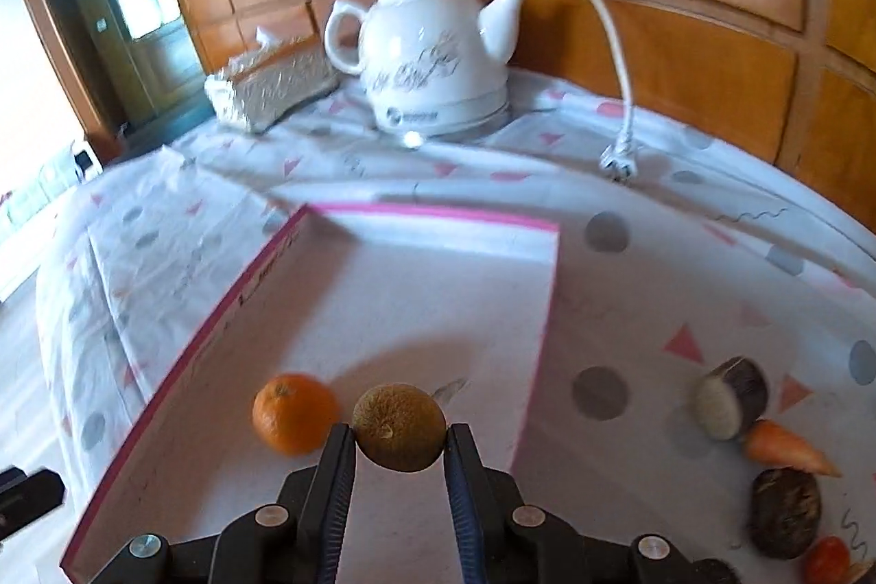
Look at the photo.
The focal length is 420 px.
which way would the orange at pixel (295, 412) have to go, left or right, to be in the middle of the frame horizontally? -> right
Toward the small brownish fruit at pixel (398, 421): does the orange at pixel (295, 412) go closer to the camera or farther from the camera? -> closer
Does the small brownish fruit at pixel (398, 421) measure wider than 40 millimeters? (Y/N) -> N
